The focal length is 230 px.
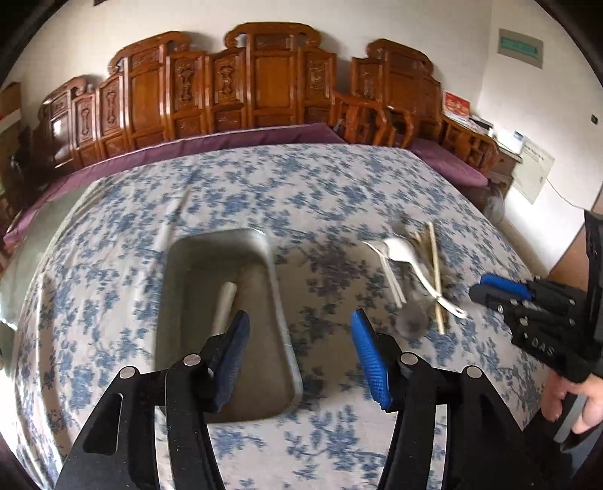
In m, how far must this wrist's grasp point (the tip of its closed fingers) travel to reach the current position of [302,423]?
0.130

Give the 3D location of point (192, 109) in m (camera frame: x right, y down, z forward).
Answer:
(-0.571, -0.775, 0.944)

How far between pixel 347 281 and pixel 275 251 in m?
0.108

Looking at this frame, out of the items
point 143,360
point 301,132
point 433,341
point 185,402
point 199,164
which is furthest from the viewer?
point 301,132

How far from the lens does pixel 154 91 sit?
814mm

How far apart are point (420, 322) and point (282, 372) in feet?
0.584

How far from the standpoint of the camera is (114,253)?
0.300m

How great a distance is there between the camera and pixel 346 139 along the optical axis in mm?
1013

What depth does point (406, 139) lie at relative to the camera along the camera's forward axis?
29.83 inches

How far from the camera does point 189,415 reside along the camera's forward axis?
0.167ft

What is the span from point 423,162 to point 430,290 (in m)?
0.545

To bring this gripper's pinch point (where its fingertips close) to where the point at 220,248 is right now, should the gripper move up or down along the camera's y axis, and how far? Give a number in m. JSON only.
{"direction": "up", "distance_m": 0.045}

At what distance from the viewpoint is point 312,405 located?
0.190 meters

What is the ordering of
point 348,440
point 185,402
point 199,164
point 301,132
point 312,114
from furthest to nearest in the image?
1. point 312,114
2. point 301,132
3. point 199,164
4. point 348,440
5. point 185,402

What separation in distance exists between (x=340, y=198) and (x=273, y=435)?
398 millimetres

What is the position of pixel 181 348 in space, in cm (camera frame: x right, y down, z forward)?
(-13.1, 10.0, 21.5)

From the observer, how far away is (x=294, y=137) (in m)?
0.975

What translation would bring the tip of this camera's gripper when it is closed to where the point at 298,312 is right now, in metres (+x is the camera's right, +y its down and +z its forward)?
(-0.003, 0.030, 0.132)

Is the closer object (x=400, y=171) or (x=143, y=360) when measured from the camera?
(x=143, y=360)

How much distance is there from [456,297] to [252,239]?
30.1cm

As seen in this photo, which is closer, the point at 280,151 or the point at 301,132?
the point at 280,151

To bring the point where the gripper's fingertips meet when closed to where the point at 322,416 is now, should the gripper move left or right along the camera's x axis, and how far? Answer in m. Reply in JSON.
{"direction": "right", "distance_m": 0.020}

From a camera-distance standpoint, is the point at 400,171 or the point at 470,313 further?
the point at 400,171

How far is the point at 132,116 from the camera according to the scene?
849mm

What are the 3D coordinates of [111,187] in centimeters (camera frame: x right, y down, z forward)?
(-50.5, -18.4, 44.4)

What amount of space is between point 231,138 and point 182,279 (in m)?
0.919

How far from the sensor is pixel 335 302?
274mm
